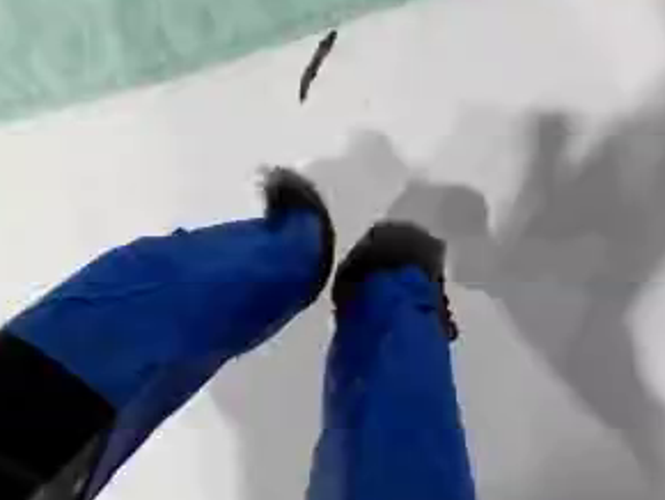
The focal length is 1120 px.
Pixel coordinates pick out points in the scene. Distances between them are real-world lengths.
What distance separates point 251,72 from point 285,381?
56 mm

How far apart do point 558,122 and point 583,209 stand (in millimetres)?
14

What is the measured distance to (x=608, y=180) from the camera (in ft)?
0.575

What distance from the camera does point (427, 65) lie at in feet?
0.607

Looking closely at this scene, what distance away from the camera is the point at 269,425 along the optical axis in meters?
0.208

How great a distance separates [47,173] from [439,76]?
8.1cm

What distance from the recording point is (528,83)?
179 mm

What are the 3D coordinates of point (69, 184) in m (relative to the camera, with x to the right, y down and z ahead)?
(-0.050, -0.012, 0.217)

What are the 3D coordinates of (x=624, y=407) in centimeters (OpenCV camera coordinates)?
(4.7, 2.5, 18.0)

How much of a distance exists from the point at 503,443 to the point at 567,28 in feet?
0.225

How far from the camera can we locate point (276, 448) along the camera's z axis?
0.684 ft

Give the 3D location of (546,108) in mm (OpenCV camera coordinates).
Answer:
(33, -22, 178)

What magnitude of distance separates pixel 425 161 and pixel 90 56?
0.219 ft

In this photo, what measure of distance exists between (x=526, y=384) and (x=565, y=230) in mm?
27

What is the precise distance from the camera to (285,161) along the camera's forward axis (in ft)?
0.649

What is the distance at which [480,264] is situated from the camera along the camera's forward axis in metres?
0.187

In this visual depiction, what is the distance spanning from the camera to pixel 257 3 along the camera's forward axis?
0.194 m

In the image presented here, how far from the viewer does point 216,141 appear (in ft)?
0.664
